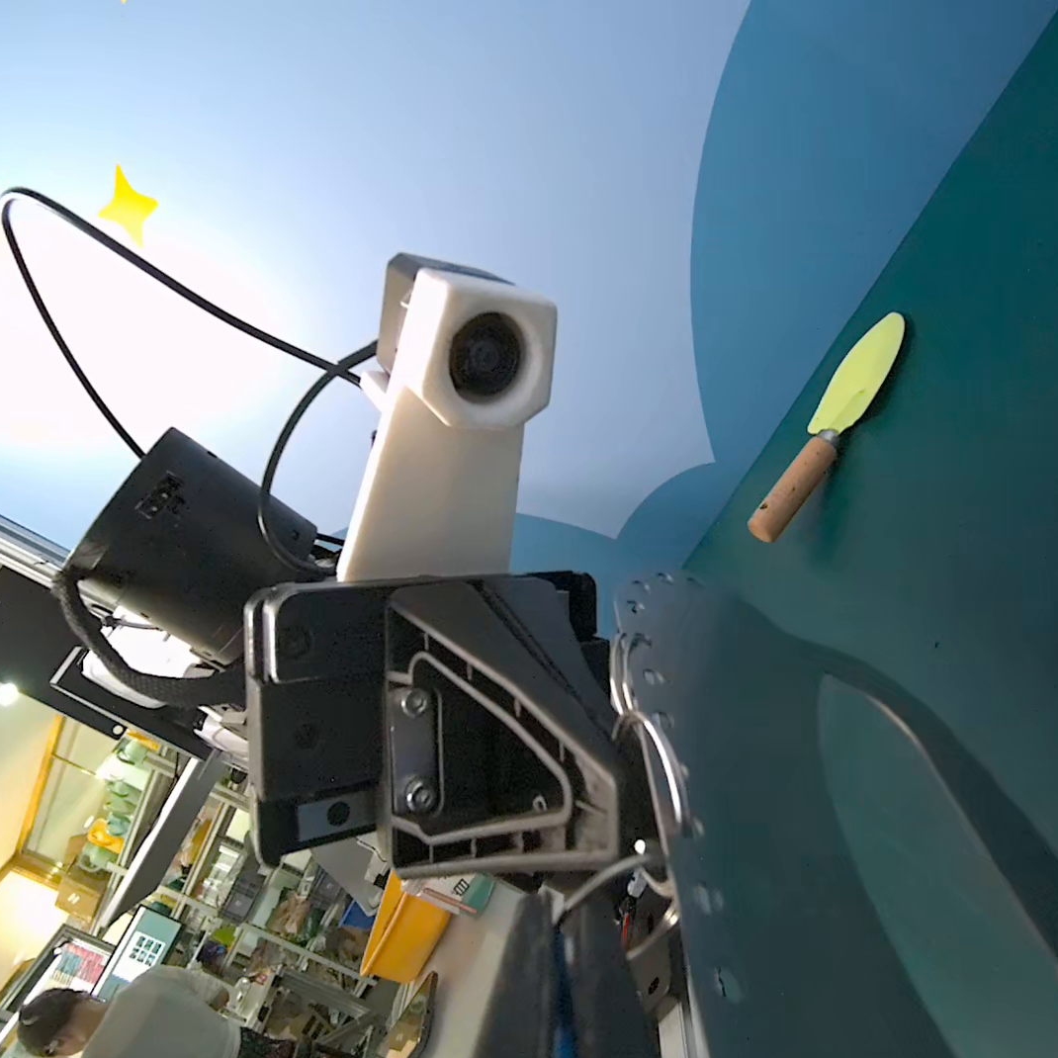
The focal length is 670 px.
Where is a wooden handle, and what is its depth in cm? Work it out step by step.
Location: (801, 480)
Edge pixels: (757, 537), (833, 434)
Apparent size = √((833 − 757)² + (537 − 434)²) = 128 px
Real size ≈ 9.1 cm
Depth = focal length × real size / apparent size = 670 × 9.1 / 128 = 47.6 cm
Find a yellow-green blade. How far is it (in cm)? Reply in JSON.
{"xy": [854, 385], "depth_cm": 50.4}
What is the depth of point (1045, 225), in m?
0.39
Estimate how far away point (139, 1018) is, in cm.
226.4
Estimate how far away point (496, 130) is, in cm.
59.1
